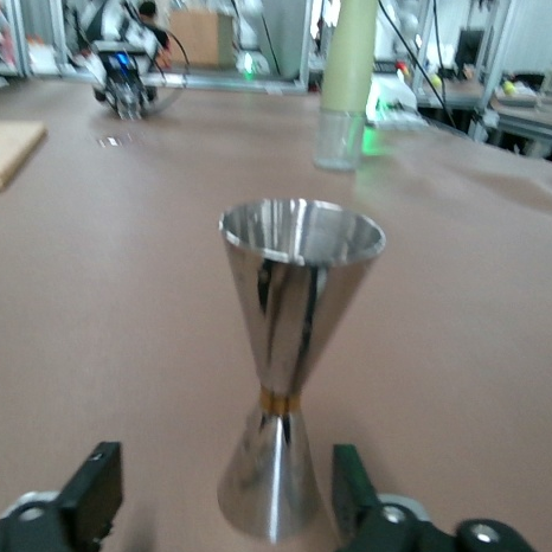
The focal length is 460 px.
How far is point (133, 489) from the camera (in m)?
0.182
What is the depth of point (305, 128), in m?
1.030
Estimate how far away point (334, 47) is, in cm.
63.3
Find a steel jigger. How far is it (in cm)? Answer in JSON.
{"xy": [293, 352], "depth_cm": 14.0}
